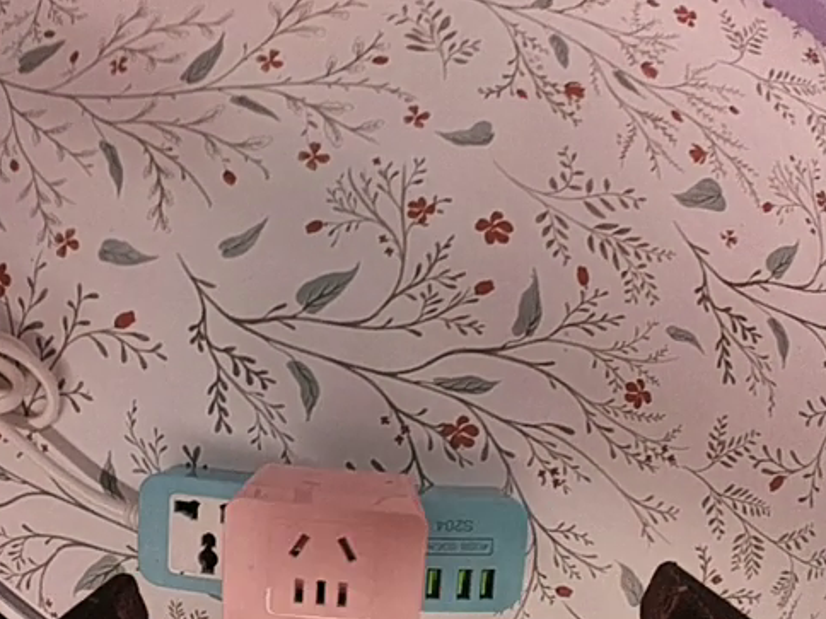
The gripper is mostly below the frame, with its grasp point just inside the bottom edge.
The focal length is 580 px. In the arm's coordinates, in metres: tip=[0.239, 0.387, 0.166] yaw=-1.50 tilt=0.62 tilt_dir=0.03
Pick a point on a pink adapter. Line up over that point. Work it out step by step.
Pink adapter: pixel (325, 544)
Going straight down, the gripper lands at: (386, 538)
Gap right in the image ≈ -0.017 m
Gap up in the image ≈ -0.002 m
Image right, in the arm's axes = (cos(yaw), sin(yaw)) = (cos(-1.50), sin(-1.50)) = (0.071, -0.997)
Image up, in the arm's axes = (-sin(yaw), cos(yaw)) = (0.997, 0.071)
Move = gap right · image right + gap up · image up = -0.017 · (0.071, -0.997) + (-0.002) · (0.997, 0.071) = (-0.003, 0.017) m
Goal = tip + move = (0.239, 0.387) + (-0.003, 0.017) = (0.236, 0.404) m
Distance to move = √((-0.003)² + 0.017²) = 0.017 m
Lined up before moving (within 0.02 m)? 0.017 < 0.02, so yes
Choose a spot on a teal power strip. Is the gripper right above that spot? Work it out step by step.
Teal power strip: pixel (476, 553)
Going straight down, the gripper lands at: (386, 538)
Gap right in the image ≈ 0.037 m
Gap up in the image ≈ -0.022 m
Image right, in the arm's axes = (cos(yaw), sin(yaw)) = (cos(-1.50), sin(-1.50)) = (0.071, -0.997)
Image up, in the arm's axes = (-sin(yaw), cos(yaw)) = (0.997, 0.071)
Move = gap right · image right + gap up · image up = 0.037 · (0.071, -0.997) + (-0.022) · (0.997, 0.071) = (-0.019, -0.038) m
Goal = tip + move = (0.239, 0.387) + (-0.019, -0.038) = (0.220, 0.349) m
Distance to move = √((-0.019)² + (-0.038)²) = 0.042 m
Lined up (within 0.02 m)? 0.042 ≥ 0.02, so no
